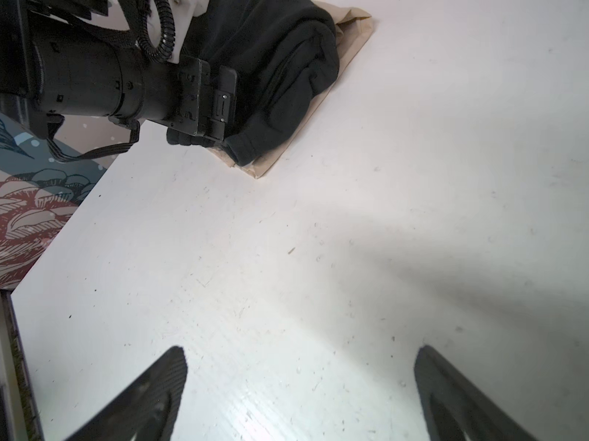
Compute the depth of the beige shorts at x=352, y=28 in camera coordinates.
a: 17.3 cm
b: 30.5 cm
b: 30.5 cm
Please tell me the depth of the black shorts at x=285, y=76 as seen from the camera.
a: 27.6 cm
b: 16.5 cm
c: 77.6 cm
d: 46.3 cm
a: 27.6 cm
I want to know how far pixel x=348, y=398 is from the camera.
a: 31.0 cm
b: 16.9 cm
b: 16.9 cm
How far from the camera would you say pixel x=37, y=399 is?
a: 30.0 cm
b: 15.9 cm
a: 30.0 cm
Is pixel x=128, y=407 nearer than 4 cm to the camera or not?
a: Yes
b: No
b: No
am i right that pixel x=253, y=238 is further from camera than pixel x=518, y=191
a: Yes
b: No
a: Yes
Can you tell me which is farther away, pixel x=562, y=391 or pixel x=249, y=67?
a: pixel x=249, y=67
b: pixel x=562, y=391
a: pixel x=249, y=67
Distance between the beige shorts at x=352, y=28 and the black shorts at x=285, y=76 please
a: 7.1 cm
b: 11.5 cm
c: 18.6 cm
d: 30.1 cm
b: 11.5 cm
